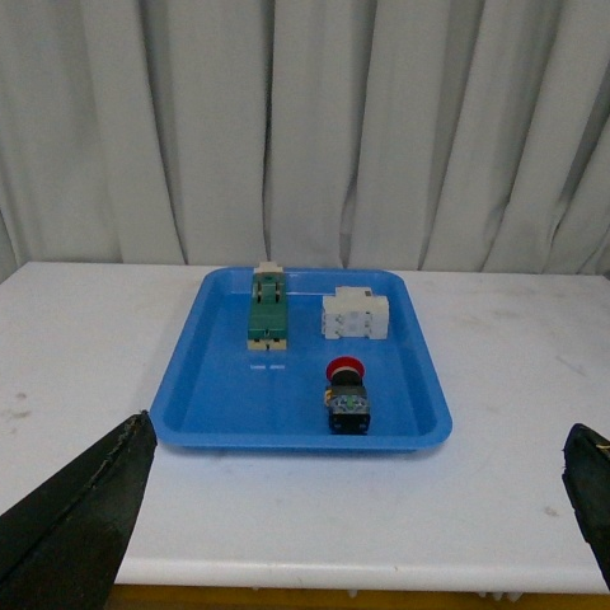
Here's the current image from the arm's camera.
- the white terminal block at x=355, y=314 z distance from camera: 581 millimeters.
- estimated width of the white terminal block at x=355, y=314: 74 millimeters.
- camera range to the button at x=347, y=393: 463 millimeters.
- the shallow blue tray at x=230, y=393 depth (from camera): 510 millimeters.
